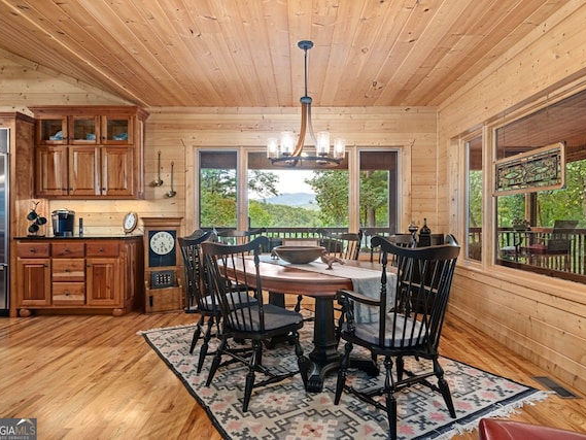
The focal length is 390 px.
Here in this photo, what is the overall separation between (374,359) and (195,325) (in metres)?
2.17

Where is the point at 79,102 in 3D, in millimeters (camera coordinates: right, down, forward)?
(-2827, -1558, 5268)

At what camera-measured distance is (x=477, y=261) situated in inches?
172

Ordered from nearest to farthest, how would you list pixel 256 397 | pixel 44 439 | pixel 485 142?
pixel 44 439
pixel 256 397
pixel 485 142

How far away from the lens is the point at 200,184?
5.48 m

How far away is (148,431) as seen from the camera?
2.14 m

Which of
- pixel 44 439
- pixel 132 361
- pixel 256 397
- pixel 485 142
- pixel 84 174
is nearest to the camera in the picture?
pixel 44 439

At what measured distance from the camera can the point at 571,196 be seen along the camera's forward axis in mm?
2843

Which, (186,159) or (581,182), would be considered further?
(186,159)

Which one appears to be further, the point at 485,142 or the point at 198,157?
the point at 198,157

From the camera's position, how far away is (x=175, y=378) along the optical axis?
2.85 meters

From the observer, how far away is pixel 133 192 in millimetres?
4982

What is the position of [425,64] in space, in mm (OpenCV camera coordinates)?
(1291, -1511, 3789)

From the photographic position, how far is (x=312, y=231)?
214 inches

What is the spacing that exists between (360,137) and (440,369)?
3686mm

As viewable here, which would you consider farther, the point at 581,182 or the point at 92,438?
the point at 581,182

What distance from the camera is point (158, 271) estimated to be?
4913mm

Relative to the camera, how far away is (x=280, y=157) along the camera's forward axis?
3276 millimetres

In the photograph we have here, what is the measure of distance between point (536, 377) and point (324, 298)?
1.66 m

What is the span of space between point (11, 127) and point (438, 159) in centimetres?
530

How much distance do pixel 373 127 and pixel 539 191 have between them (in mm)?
2533

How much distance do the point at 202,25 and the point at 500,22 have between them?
2281mm

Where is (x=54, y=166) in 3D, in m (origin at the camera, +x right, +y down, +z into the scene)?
(-3.00, -0.67, 4.99)
